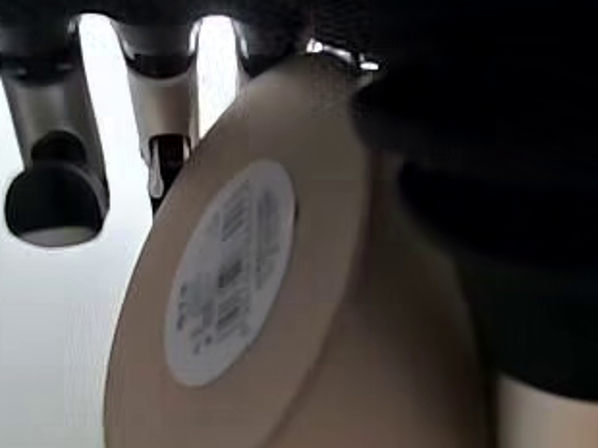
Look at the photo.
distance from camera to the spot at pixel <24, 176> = 0.121 m.
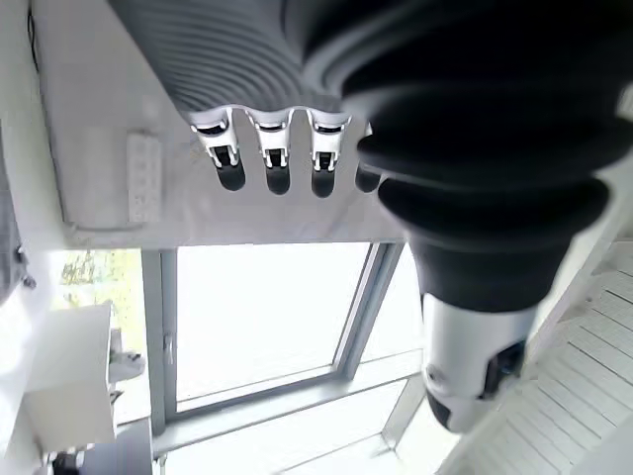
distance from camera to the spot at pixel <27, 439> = 0.552 m.
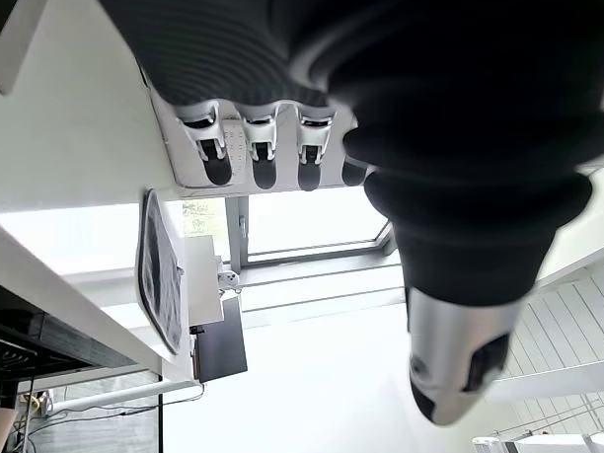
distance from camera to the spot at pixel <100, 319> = 0.300 m.
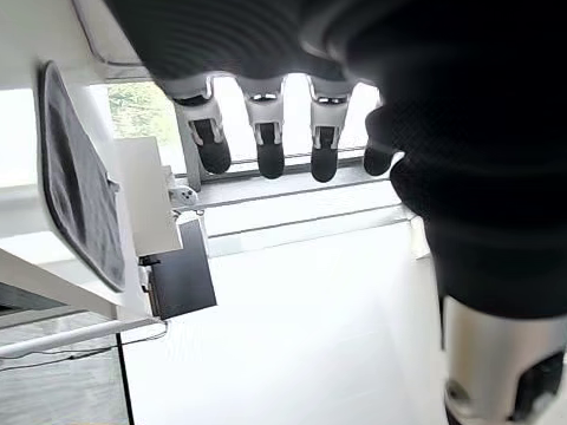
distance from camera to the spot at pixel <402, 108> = 0.058 m.
